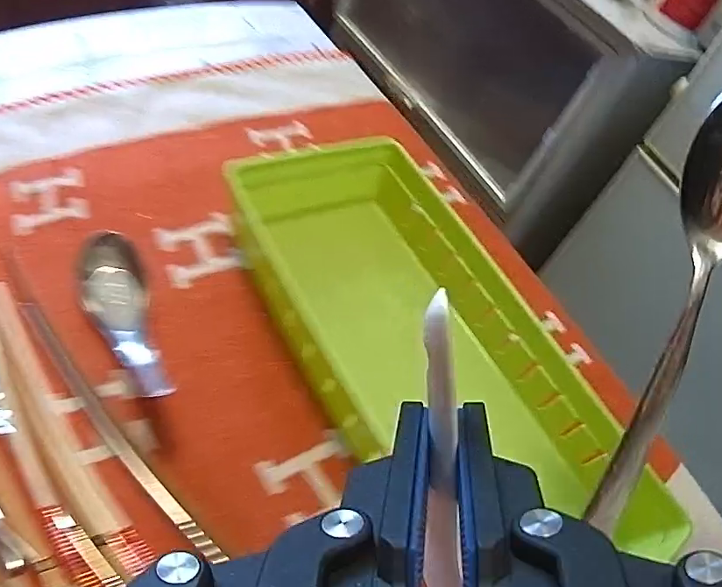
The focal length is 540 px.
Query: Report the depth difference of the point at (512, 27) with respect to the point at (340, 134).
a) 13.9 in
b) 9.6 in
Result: b
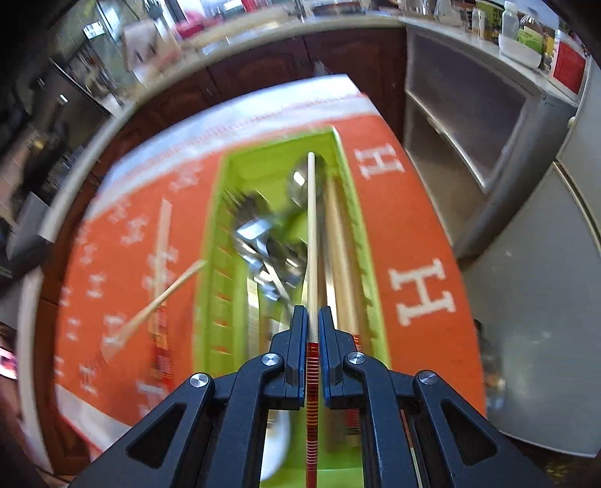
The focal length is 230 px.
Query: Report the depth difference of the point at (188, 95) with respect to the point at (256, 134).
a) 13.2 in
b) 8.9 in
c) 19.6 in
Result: a
